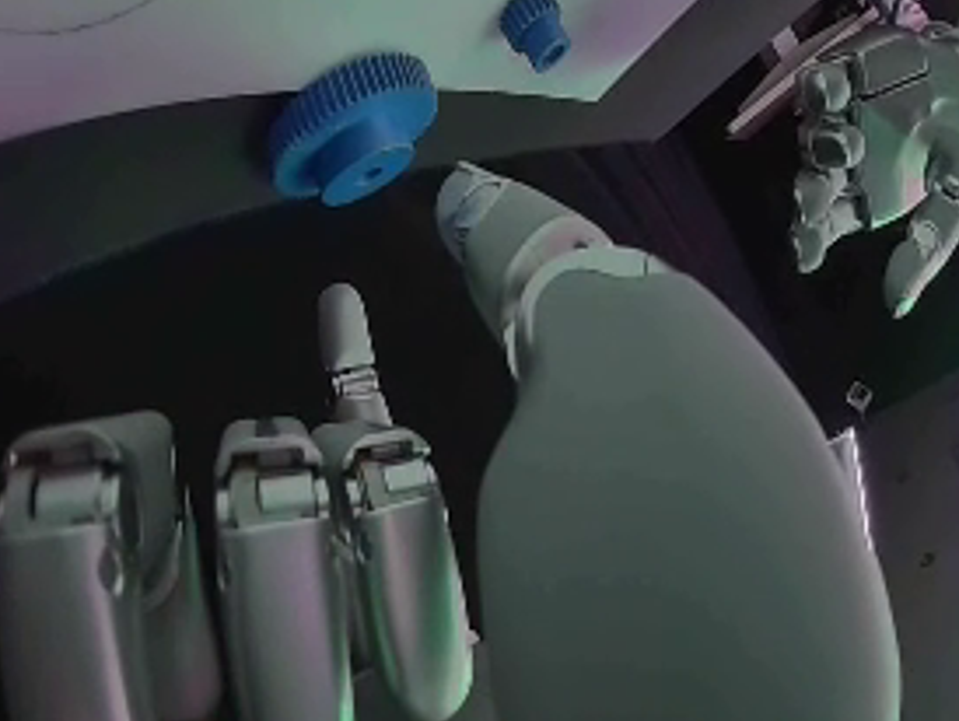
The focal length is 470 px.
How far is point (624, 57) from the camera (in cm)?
26.6
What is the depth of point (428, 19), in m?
0.134
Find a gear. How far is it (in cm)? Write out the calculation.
Position in the image: (351, 124)
Opposite edges: (269, 173), (435, 90)
Size in pixels = sqrt((435 - 269)^2 + (173 - 90)^2) = 186 px
Real size: about 5.8 cm
Depth = focal length * real size / size in pixels = 470 * 5.8 / 186 = 14.7 cm
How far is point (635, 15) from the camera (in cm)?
21.7
